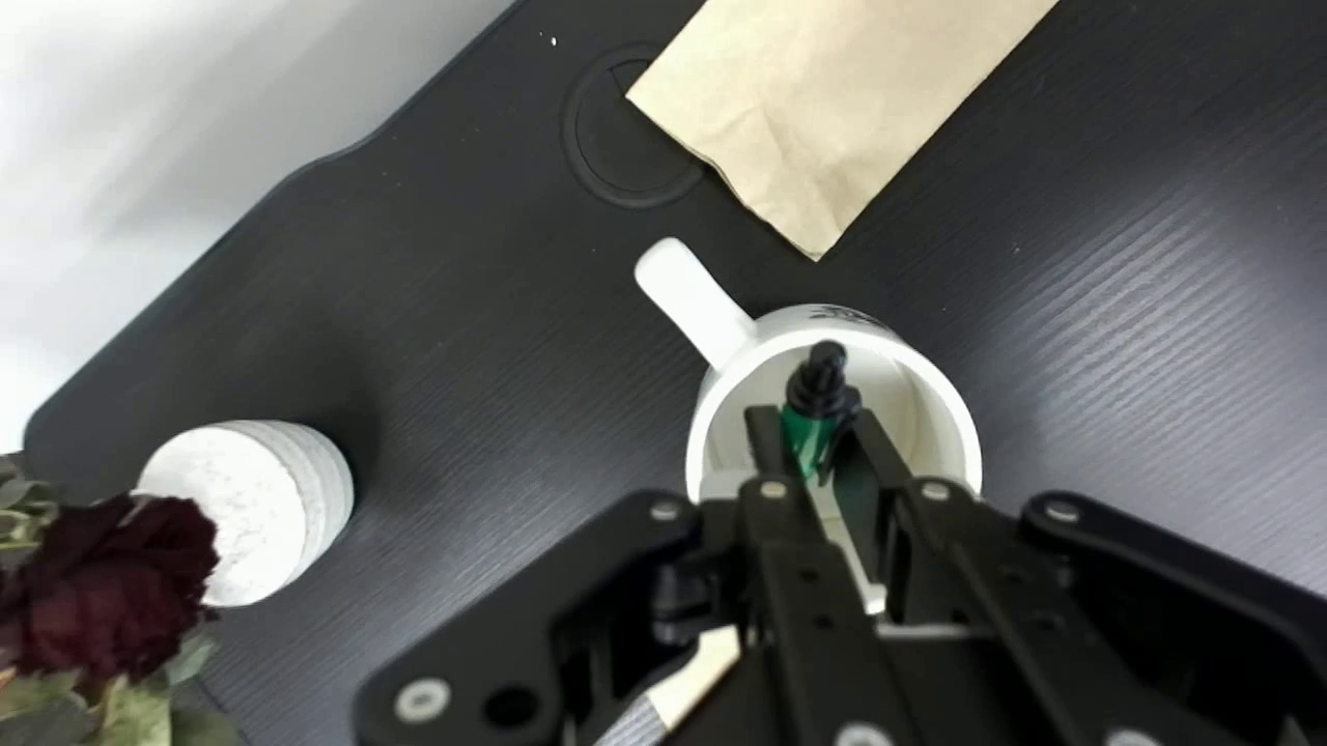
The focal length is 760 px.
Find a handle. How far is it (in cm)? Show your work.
Position in the image: (675, 281)
Endpoints: (672, 320), (715, 282)
Span in pixels = sqrt((715 - 672)^2 + (320 - 282)^2) = 57 px
Real span: about 1.9 cm
Depth = focal length * real span / span in pixels = 760 * 1.9 / 57 = 25.3 cm
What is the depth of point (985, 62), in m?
0.30
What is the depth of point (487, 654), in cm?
8.9
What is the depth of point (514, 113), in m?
0.33
